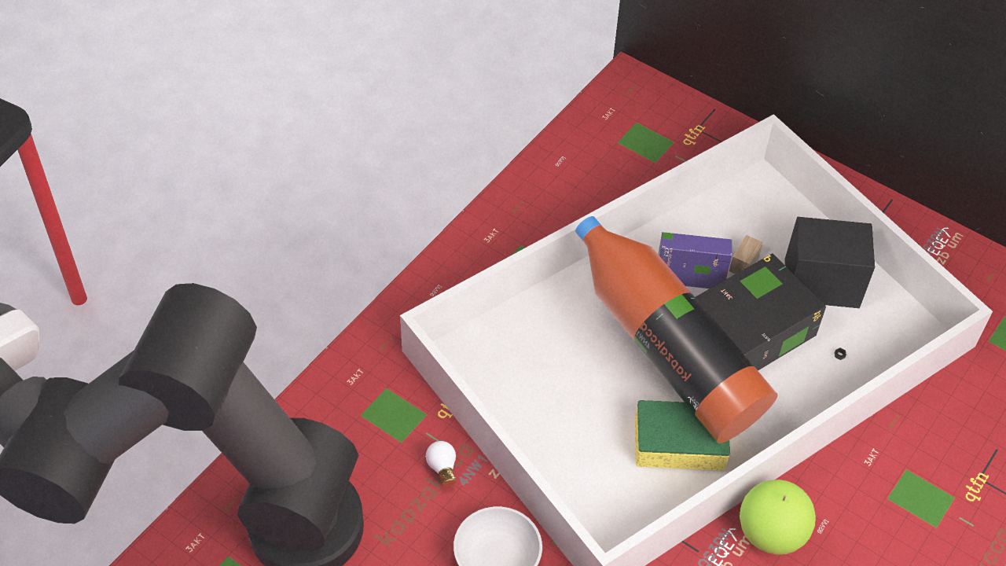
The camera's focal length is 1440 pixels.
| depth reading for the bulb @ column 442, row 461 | 1.7m |
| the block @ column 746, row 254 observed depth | 1.8m |
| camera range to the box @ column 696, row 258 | 1.8m |
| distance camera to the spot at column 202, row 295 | 1.4m |
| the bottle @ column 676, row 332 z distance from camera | 1.6m |
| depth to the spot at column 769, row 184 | 2.0m |
